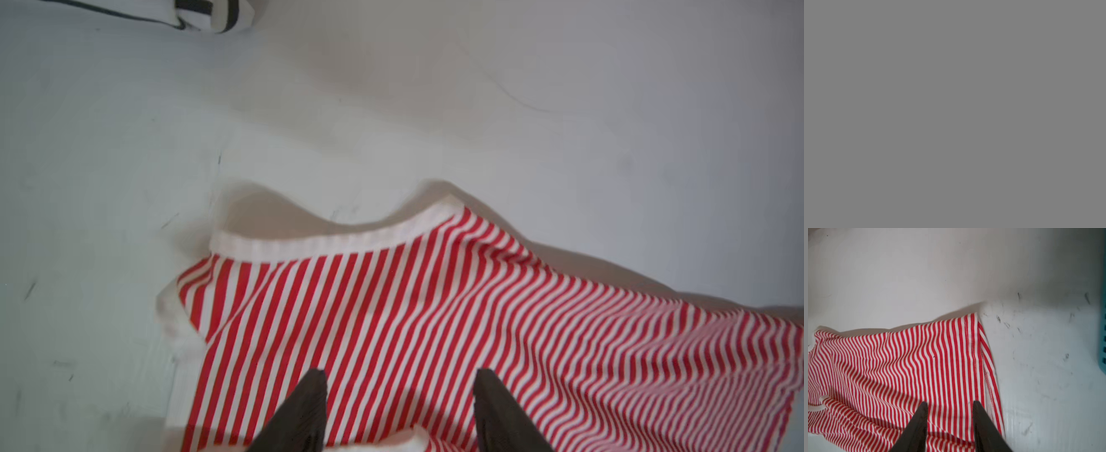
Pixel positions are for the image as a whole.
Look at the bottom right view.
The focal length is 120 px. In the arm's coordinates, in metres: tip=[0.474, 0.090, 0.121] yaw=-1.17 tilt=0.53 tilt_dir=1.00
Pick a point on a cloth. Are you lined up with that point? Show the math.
Cloth: at (902, 363)
Where the gripper would land: (968, 369)
Gap right in the picture: about -0.124 m
Gap up in the picture: about -0.002 m
Picture right, in the arm's axes = (cos(yaw), sin(yaw)) = (cos(-1.17), sin(-1.17)) = (0.390, -0.921)
Picture up, in the arm's axes = (-sin(yaw), cos(yaw)) = (0.921, 0.390)
Move = gap right * picture right + gap up * picture up = -0.124 * (0.390, -0.921) + (-0.002) * (0.921, 0.390) = (-0.050, 0.113) m
Goal = tip + move = (0.474, 0.090) + (-0.050, 0.113) = (0.424, 0.203) m
Distance to move = sqrt((-0.050)^2 + 0.113^2) = 0.124 m
Lined up (within 0.02 m)? 0.124 >= 0.02, so no
